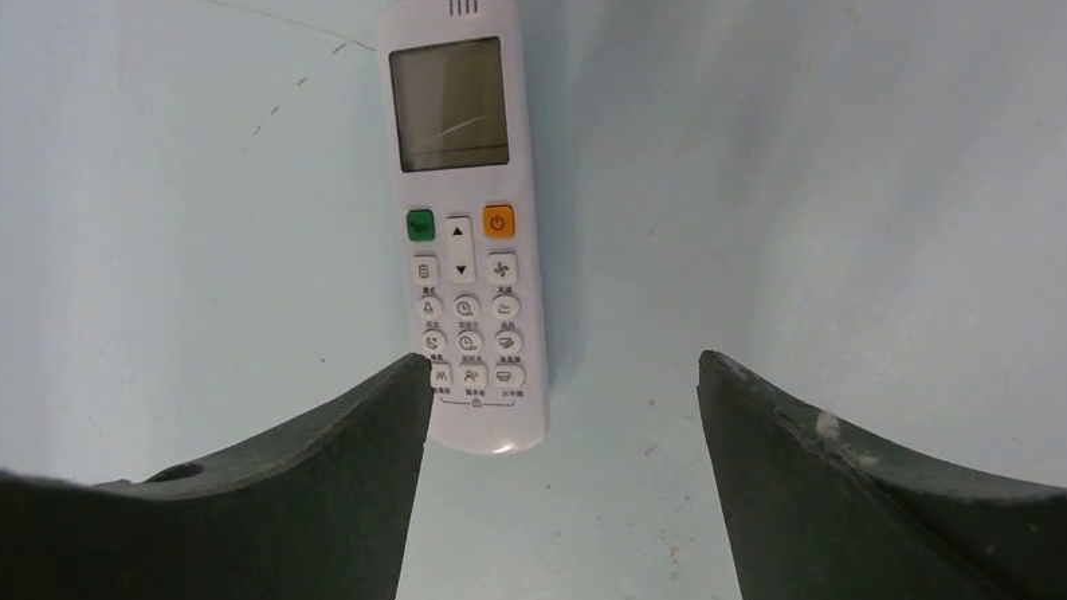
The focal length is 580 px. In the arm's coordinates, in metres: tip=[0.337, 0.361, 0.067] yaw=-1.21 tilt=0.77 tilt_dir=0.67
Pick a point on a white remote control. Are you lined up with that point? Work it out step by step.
White remote control: pixel (448, 43)
Where the gripper would land if lowered straight down: (603, 329)
Gap right in the picture ≈ -0.040 m
Gap up in the picture ≈ 0.087 m
Picture right, in the arm's axes = (cos(yaw), sin(yaw)) = (cos(-1.21), sin(-1.21)) = (0.353, -0.936)
Picture up, in the arm's axes = (-sin(yaw), cos(yaw)) = (0.936, 0.353)
Move = gap right × picture right + gap up × picture up = -0.040 × (0.353, -0.936) + 0.087 × (0.936, 0.353) = (0.067, 0.068) m
Target = tip + move = (0.337, 0.361) + (0.067, 0.068) = (0.404, 0.429) m
Distance to move = √(0.067² + 0.068²) = 0.095 m
Lined up (within 0.02 m)? 0.095 ≥ 0.02, so no
